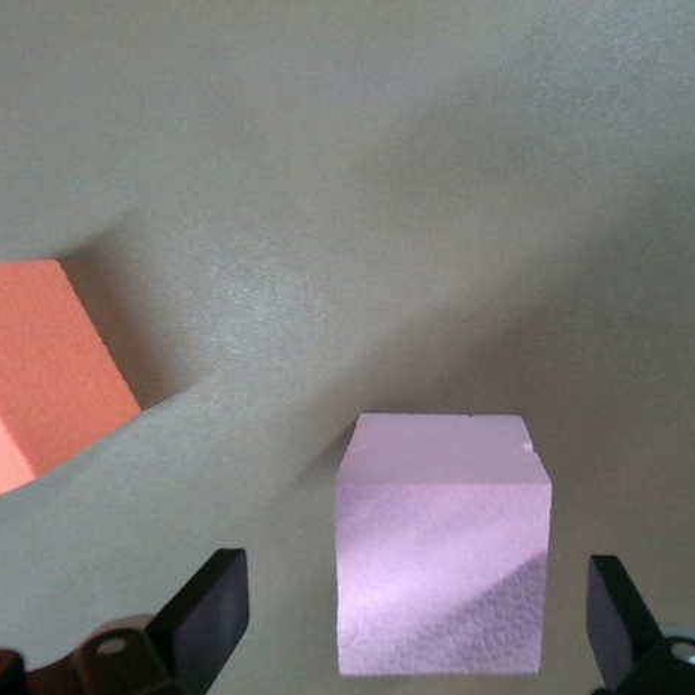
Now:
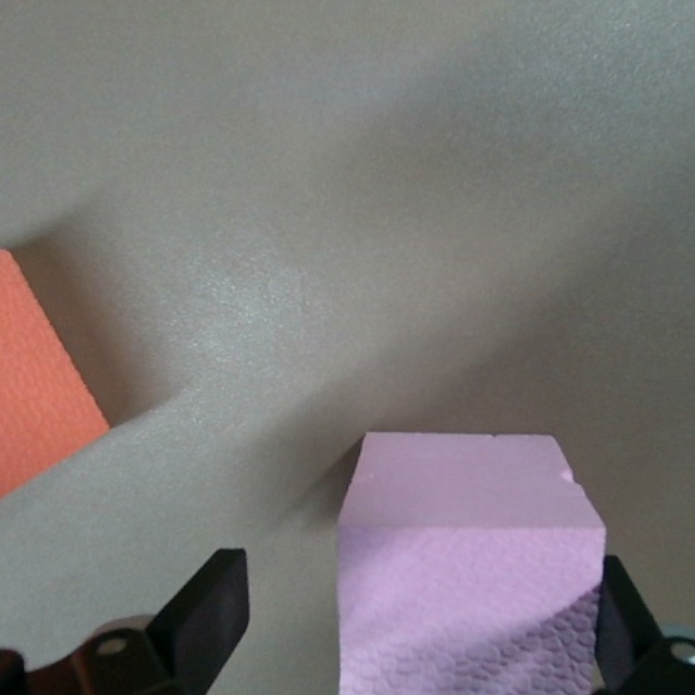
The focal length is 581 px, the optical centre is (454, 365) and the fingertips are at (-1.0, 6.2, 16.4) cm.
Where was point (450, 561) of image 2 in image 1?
[425, 511]
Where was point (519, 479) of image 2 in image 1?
[486, 448]
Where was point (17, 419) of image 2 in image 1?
[70, 400]
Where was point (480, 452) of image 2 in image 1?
[456, 428]
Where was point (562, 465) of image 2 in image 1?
[525, 438]
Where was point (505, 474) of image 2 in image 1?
[476, 445]
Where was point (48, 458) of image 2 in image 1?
[94, 433]
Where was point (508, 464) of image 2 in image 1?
[479, 437]
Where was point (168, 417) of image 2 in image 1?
[190, 401]
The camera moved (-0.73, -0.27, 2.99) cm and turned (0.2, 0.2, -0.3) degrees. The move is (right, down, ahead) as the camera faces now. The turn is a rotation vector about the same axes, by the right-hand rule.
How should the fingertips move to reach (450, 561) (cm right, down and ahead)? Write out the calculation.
Match in image 1: (425, 511)
Lens distortion: small
With the camera's turn undone = (425, 511) rotated by (-0.2, -0.2, 0.3) degrees = (422, 513)
Parallax in y = 513 − 561 = -48 px
Pixels from centre = 513 − 365 = 148 px
Depth = (focal length × move down − pixels from centre × move ahead) ÷ parallax = (581 × (-0.27) − 148 × 2.99) ÷ (-48) = (-156.87 − 442.52) ÷ (-48) = -599.39 ÷ (-48) = 12.5 cm
Right of the camera = (x − centre x) × depth ÷ focal length = (450 − 454) × 12.5 ÷ 581 = -0.1 cm
Down from the camera = (y − centre y) × depth ÷ focal length = (561 − 365) × 12.5 ÷ 581 = 4.2 cm
Offset = (right, down, depth) − fingertips = (-0.1, 4.2, 12.5) − (-1.0, 6.2, 16.4) = (0.9, -2.0, -3.9) cm
Between the fingers? no
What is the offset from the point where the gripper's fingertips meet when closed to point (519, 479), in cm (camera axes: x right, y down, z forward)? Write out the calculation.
Match in image 1: (486, 448)
Lens distortion: small
With the camera's turn undone = (486, 448) rotated by (-0.2, -0.2, 0.3) degrees = (484, 450)
Parallax in x = 484 − 519 = -35 px
Pixels from centre = 484 − 454 = 30 px
Depth = (focal length × move right − pixels from centre × move ahead) ÷ parallax = (581 × (-0.73) − 30 × 2.99) ÷ (-35) = (-424.13 − 89.7) ÷ (-35) = -513.83 ÷ (-35) = 14.7 cm
Right of the camera = (x − centre x) × depth ÷ focal length = (519 − 454) × 14.7 ÷ 581 = 1.6 cm
Down from the camera = (y − centre y) × depth ÷ focal length = (479 − 365) × 14.7 ÷ 581 = 2.9 cm
Offset = (right, down, depth) − fingertips = (1.6, 2.9, 14.7) − (-1.0, 6.2, 16.4) = (2.6, -3.3, -1.7) cm
Between the fingers? no
